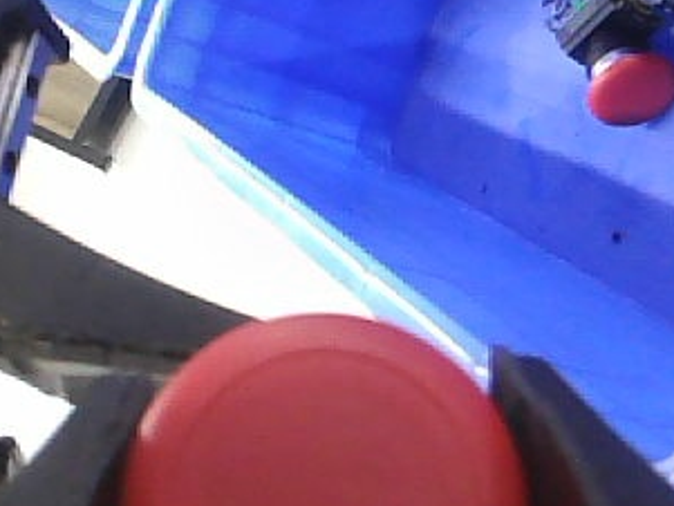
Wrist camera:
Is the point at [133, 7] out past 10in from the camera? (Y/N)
Y
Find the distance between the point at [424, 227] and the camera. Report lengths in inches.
18.9in
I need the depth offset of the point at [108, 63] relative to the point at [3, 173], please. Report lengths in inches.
16.9in
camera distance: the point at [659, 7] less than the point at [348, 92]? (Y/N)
Y
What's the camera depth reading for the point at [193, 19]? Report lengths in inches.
22.5in
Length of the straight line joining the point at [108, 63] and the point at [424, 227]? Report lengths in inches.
9.2in
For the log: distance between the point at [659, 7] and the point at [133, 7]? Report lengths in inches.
11.1in
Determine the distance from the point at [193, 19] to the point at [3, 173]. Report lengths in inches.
15.9in
